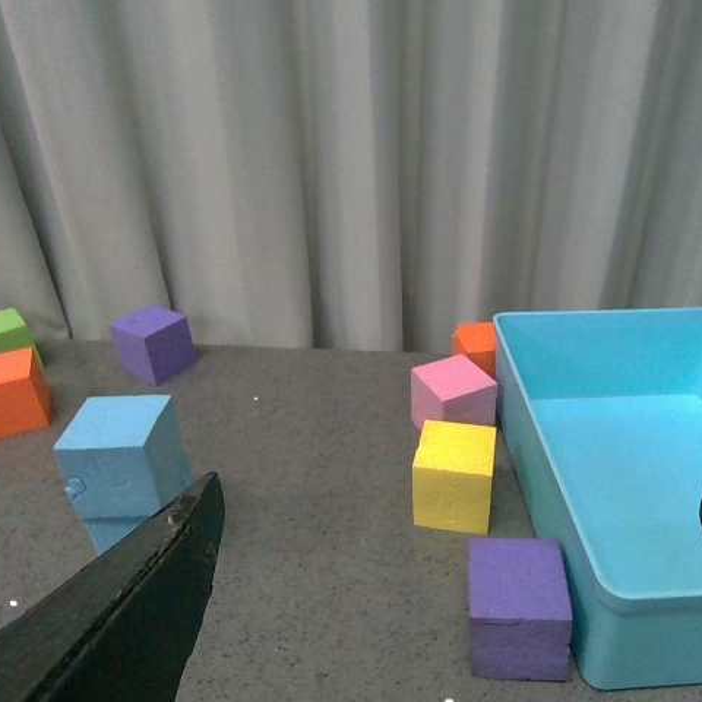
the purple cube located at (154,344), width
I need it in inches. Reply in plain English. Somewhere near 3.3 inches.
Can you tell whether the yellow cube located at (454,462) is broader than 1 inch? yes
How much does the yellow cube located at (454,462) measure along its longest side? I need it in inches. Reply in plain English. It comes to about 3.4 inches.
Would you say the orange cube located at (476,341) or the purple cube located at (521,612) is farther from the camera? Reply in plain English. The orange cube lies farther out.
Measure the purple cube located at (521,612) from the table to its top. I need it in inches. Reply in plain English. It stands 2.4 inches high.
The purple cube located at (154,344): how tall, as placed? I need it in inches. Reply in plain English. I'd say 2.3 inches.
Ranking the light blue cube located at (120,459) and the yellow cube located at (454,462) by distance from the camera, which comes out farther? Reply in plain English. The yellow cube is further.
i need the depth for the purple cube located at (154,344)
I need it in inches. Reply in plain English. About 25.0 inches from the camera.
